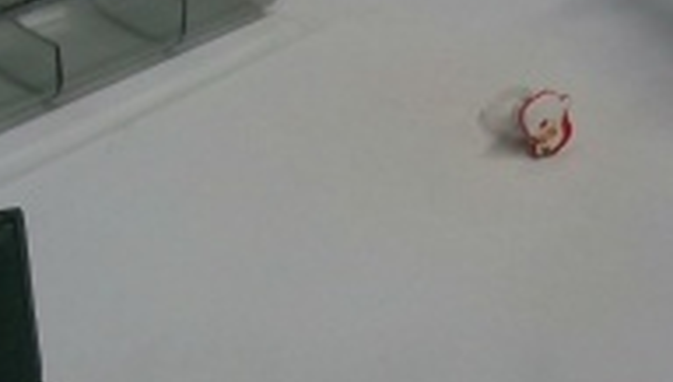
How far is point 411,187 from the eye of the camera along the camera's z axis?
0.264 meters

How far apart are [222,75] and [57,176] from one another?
8.6 cm

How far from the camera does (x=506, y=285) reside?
0.232m

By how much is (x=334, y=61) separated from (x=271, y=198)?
0.099 meters

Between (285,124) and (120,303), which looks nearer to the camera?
(120,303)

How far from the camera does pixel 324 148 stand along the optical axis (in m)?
0.275

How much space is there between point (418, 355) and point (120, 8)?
0.519 ft

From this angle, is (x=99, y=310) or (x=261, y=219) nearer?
(x=99, y=310)

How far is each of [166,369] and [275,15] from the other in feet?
0.674

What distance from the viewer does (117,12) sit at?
0.878 ft

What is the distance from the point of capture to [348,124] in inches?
11.39

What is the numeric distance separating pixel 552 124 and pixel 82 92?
0.172m

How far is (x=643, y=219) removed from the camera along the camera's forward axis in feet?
0.882

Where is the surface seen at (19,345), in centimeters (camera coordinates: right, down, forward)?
(-3.4, 1.7, 8.2)

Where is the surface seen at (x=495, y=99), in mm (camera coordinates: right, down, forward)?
(67, -38, 319)

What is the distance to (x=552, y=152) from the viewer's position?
0.951 feet

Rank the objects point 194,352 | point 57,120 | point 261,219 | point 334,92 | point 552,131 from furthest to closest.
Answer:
point 334,92
point 552,131
point 57,120
point 261,219
point 194,352

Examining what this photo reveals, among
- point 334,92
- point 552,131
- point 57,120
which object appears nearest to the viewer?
point 57,120

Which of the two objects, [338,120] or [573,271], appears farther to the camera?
[338,120]

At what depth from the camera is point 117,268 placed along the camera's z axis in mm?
214

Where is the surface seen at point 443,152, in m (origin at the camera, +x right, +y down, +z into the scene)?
(0.040, -0.014, 0.283)

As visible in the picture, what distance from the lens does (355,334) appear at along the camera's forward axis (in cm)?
20.8
